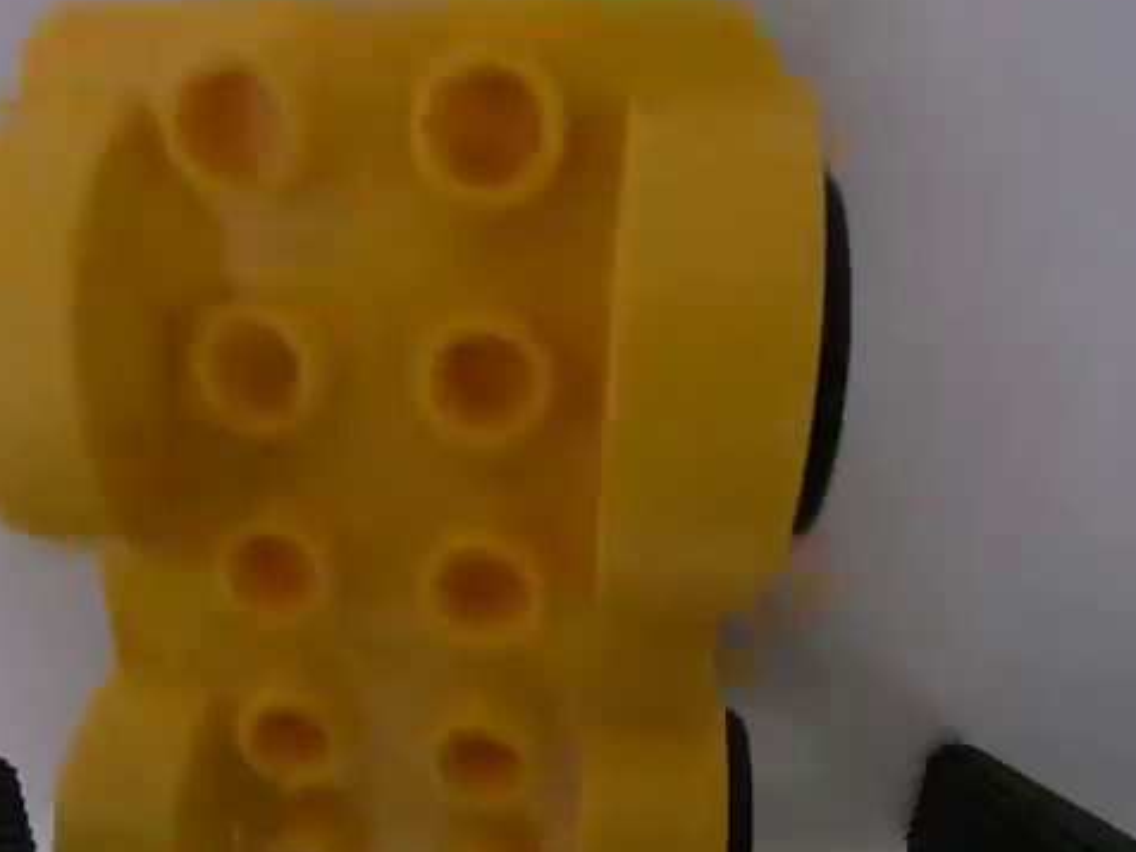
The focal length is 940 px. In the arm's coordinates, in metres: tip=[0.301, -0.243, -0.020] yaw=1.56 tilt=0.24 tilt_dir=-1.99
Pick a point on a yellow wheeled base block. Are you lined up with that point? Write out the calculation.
Yellow wheeled base block: pixel (383, 313)
Where the gripper would land: (473, 805)
Gap right in the picture ≈ -0.003 m
Gap up in the picture ≈ 0.053 m
Picture right, in the arm's axes = (cos(yaw), sin(yaw)) = (cos(1.56), sin(1.56)) = (0.011, 1.000)
Picture up, in the arm's axes = (-sin(yaw), cos(yaw)) = (-1.000, 0.011)
Move = gap right × picture right + gap up × picture up = -0.003 × (0.011, 1.000) + 0.053 × (-1.000, 0.011) = (-0.053, -0.002) m
Target = tip + move = (0.301, -0.243) + (-0.053, -0.002) = (0.248, -0.245) m
Length of the move = √((-0.053)² + (-0.002)²) = 0.053 m
Lined up (within 0.02 m)? 0.053 ≥ 0.02, so no
